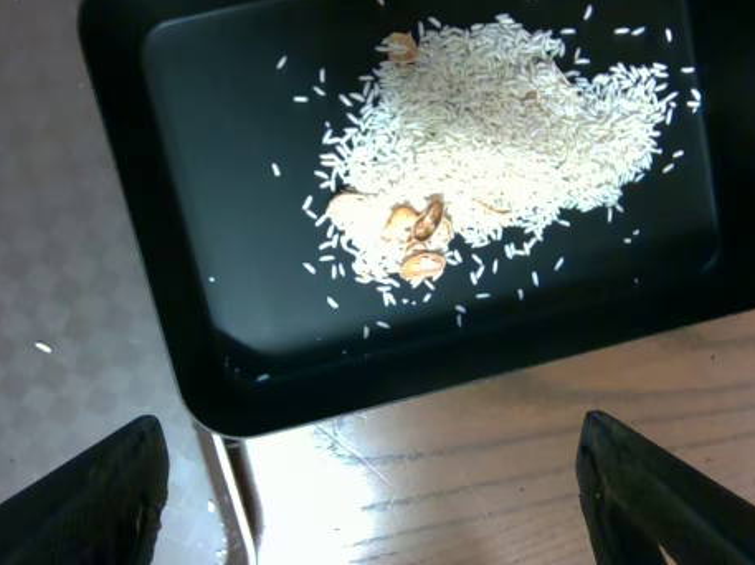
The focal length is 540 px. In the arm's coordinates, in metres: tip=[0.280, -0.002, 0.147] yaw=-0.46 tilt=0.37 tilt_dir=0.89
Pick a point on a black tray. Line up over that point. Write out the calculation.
Black tray: at (204, 119)
Going straight down, the gripper lands at: (334, 318)
Gap right in the picture: about -0.058 m
Gap up in the picture: about 0.090 m
Picture right, in the arm's axes = (cos(yaw), sin(yaw)) = (cos(-0.46), sin(-0.46)) = (0.896, -0.444)
Picture up, in the arm's axes = (-sin(yaw), cos(yaw)) = (0.444, 0.896)
Move = gap right * picture right + gap up * picture up = -0.058 * (0.896, -0.444) + 0.090 * (0.444, 0.896) = (-0.012, 0.106) m
Target = tip + move = (0.280, -0.002) + (-0.012, 0.106) = (0.268, 0.104) m
Distance to move = sqrt((-0.012)^2 + 0.106^2) = 0.107 m
Lined up before moving (within 0.02 m)? 0.107 >= 0.02, so no
